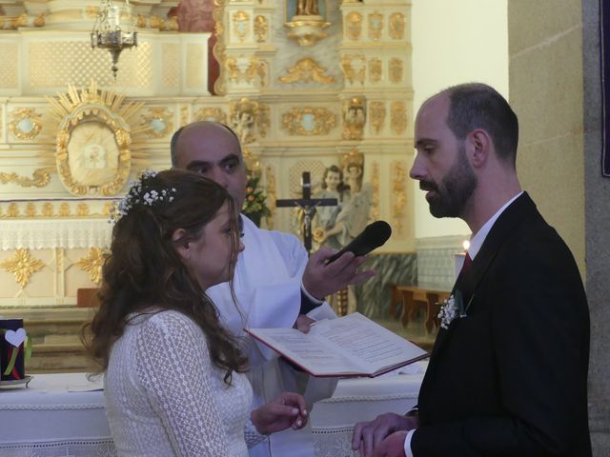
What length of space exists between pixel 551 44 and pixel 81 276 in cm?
1108

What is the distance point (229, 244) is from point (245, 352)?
2.40 ft

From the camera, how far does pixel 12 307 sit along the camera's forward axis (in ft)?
45.5

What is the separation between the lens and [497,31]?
10.5m

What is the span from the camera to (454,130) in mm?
2492

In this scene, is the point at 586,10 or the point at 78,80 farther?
the point at 78,80

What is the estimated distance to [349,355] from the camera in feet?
9.25

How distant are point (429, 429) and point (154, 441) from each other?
588 millimetres

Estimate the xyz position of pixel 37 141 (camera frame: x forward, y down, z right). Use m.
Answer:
(14.44, -1.13, -3.48)

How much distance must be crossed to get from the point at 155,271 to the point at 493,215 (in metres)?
0.76

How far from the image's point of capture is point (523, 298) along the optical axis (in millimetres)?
2270

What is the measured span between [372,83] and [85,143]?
380 cm

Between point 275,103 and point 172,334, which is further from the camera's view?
point 275,103

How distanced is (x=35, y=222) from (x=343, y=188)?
154 inches

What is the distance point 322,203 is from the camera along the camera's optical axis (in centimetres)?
1025

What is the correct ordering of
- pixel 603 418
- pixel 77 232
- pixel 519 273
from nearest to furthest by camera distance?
1. pixel 519 273
2. pixel 603 418
3. pixel 77 232

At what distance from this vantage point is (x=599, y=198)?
3.63 m

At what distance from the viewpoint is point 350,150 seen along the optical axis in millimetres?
14461

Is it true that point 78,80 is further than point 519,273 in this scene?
Yes

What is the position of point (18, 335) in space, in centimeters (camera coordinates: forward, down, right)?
(388, 38, -100)

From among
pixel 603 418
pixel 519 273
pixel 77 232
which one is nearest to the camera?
pixel 519 273

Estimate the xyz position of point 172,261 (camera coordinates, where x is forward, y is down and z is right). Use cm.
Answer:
(248, 7, -30)

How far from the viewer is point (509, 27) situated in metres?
4.19
